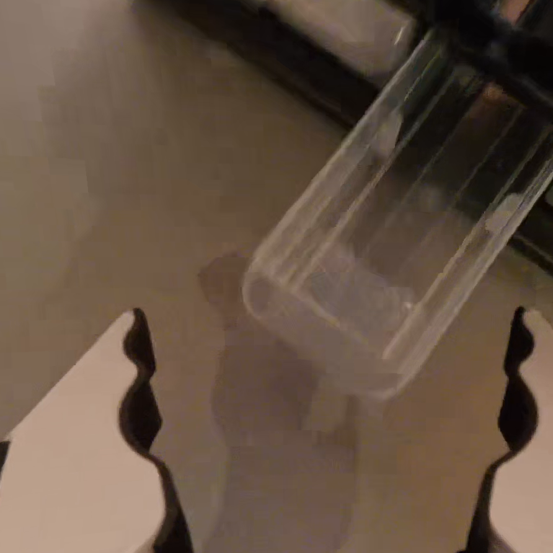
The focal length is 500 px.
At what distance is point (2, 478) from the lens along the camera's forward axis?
0.08 meters

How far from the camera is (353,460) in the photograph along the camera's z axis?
177 millimetres

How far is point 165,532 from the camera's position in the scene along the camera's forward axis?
0.220 ft

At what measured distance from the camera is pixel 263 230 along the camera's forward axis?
0.678ft

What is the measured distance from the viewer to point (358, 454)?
177 millimetres

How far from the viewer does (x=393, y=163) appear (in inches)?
7.95

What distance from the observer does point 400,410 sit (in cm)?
18.1

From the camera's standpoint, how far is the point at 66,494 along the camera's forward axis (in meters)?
0.07

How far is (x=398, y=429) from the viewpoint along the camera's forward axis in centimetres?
17.9
